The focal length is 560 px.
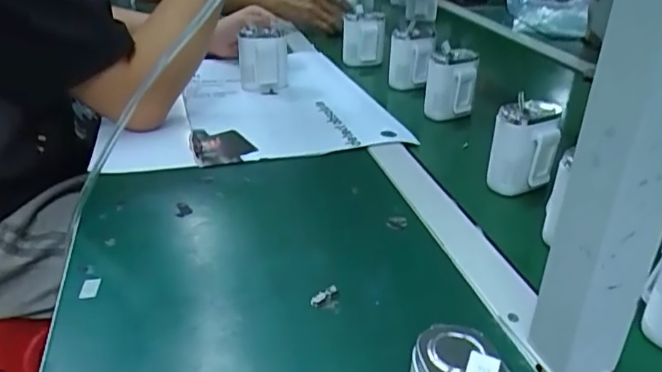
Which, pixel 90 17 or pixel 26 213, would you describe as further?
pixel 26 213

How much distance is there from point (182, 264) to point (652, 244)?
327mm

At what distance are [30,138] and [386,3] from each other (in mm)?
924

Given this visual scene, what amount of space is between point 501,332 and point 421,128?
0.416 meters

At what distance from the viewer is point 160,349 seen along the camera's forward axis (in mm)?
362

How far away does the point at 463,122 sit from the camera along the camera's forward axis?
722 mm

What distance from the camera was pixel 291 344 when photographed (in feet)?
1.213

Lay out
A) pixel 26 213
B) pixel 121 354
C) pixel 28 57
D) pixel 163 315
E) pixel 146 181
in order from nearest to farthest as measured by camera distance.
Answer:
pixel 121 354 < pixel 163 315 < pixel 146 181 < pixel 28 57 < pixel 26 213

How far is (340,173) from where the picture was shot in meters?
0.577

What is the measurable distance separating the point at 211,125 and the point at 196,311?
31.3 cm

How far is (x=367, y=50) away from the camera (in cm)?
89.2

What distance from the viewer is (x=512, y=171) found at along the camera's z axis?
53.2 centimetres

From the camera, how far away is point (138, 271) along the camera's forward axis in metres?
0.443

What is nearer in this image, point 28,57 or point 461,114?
point 28,57

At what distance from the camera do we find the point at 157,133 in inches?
25.80

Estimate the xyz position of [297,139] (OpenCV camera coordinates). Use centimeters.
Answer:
(-4.7, -6.4, 77.7)

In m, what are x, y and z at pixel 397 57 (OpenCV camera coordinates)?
(0.094, -0.181, 0.788)

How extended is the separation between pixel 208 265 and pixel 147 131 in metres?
0.272

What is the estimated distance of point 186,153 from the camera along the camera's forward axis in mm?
613

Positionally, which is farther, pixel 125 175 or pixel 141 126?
pixel 141 126

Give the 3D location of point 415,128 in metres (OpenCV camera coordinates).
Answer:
(0.116, -0.079, 0.774)

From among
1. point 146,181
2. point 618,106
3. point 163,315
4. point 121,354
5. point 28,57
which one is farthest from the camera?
point 28,57
